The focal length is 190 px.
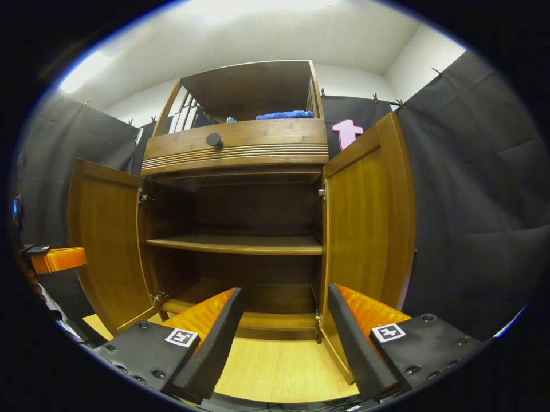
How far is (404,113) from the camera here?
2.760ft

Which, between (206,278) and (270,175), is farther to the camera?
(206,278)

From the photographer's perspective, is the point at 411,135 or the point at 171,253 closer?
the point at 171,253

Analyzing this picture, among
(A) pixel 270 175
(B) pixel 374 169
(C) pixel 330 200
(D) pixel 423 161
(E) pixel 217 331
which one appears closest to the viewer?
(E) pixel 217 331

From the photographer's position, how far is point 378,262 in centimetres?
17.4

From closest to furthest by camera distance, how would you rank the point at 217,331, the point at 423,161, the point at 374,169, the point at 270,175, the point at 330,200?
1. the point at 217,331
2. the point at 374,169
3. the point at 330,200
4. the point at 270,175
5. the point at 423,161

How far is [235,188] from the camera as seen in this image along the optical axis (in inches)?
31.39

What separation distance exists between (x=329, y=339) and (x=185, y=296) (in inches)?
21.52

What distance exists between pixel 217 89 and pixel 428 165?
1.156 metres

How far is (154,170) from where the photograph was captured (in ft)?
1.451

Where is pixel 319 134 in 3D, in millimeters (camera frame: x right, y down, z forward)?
(109, -202, 415)

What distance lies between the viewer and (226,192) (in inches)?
31.51

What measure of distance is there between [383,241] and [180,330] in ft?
0.656

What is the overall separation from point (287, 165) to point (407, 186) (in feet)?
1.048

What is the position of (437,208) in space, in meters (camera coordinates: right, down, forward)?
(0.809, 0.008, 0.650)

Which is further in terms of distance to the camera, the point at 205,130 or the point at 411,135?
the point at 411,135

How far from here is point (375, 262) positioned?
0.182 m

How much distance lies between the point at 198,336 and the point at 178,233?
26.85 inches

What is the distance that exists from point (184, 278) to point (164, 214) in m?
0.323

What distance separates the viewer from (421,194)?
0.764 m

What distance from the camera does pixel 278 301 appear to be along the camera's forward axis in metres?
0.584

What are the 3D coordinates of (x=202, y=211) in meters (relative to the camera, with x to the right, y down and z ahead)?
(-0.334, 0.027, 0.797)

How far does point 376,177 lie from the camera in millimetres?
184
